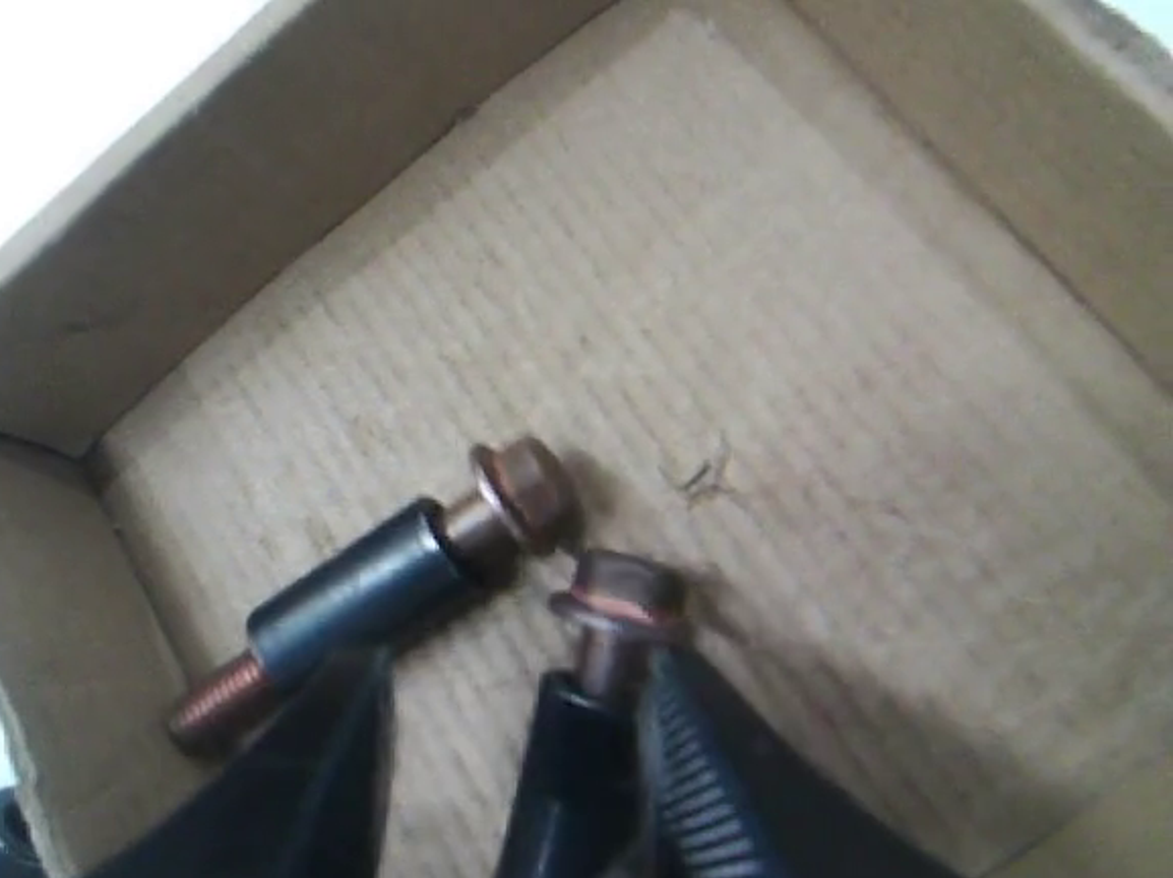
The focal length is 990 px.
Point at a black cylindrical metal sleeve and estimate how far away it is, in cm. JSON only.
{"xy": [393, 584], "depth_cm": 14.8}
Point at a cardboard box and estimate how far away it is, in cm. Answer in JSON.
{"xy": [810, 263], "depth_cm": 15.4}
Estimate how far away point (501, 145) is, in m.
0.173
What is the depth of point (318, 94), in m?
0.155
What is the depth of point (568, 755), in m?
0.135
